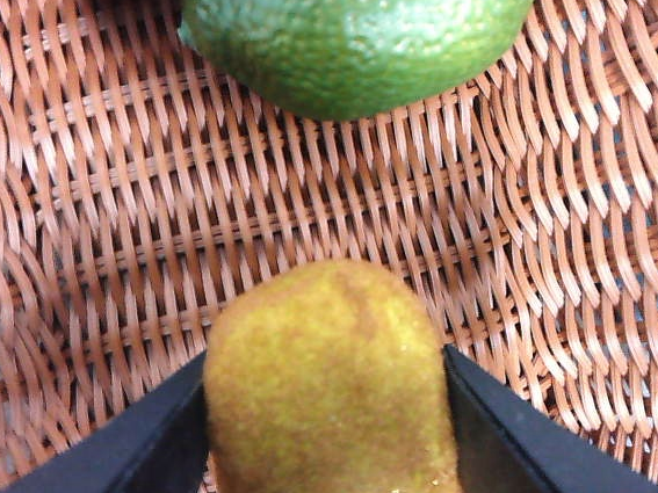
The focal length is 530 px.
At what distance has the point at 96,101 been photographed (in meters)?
0.152

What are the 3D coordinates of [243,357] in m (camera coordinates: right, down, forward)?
(-0.016, 0.021, 0.099)

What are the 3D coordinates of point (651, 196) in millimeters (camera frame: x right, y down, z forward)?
(77, -12, 126)

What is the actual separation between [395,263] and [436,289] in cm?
1.4

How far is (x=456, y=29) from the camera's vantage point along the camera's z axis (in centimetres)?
11.1

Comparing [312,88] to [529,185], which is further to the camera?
[529,185]

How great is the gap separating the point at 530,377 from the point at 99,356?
12.5cm

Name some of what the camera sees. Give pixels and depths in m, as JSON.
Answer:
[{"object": "kiwifruit", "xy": [330, 391], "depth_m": 0.098}]

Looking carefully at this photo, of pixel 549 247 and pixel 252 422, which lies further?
pixel 549 247

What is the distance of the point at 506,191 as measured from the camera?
0.155 meters

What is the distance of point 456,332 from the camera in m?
0.154

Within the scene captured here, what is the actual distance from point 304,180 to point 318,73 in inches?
1.79

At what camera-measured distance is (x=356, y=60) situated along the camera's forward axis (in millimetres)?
112

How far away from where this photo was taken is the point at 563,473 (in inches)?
2.87

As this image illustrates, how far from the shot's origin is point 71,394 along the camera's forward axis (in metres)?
0.152

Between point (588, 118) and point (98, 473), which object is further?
point (588, 118)

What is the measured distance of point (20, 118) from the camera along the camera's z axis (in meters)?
0.150

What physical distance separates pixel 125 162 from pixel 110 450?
0.094 metres
